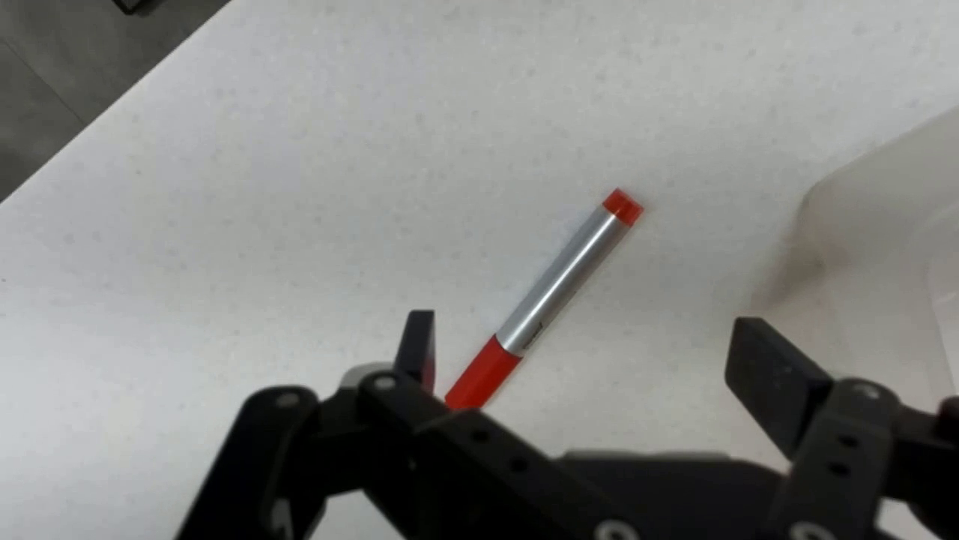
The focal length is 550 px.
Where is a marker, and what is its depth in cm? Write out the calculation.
Location: (597, 237)
Endpoints: (528, 292), (556, 315)
Span in the image = sqrt((556 - 528)^2 + (315 - 292)^2) = 36 px
Physical span: about 1.7 cm
Distance from the camera = focal length * physical span / span in the image = 550 * 1.7 / 36 = 26.0 cm
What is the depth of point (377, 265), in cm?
25.9
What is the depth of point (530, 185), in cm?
24.6
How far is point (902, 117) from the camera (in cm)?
24.3
